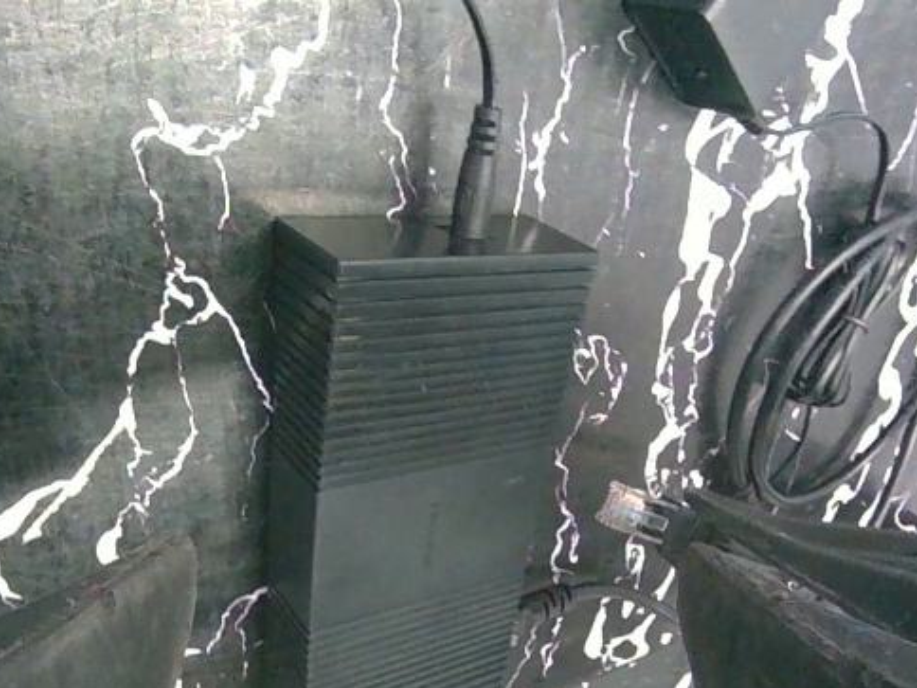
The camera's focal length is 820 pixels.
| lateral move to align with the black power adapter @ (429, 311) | 1 millimeter to the left |
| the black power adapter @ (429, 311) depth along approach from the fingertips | 48 millimeters |
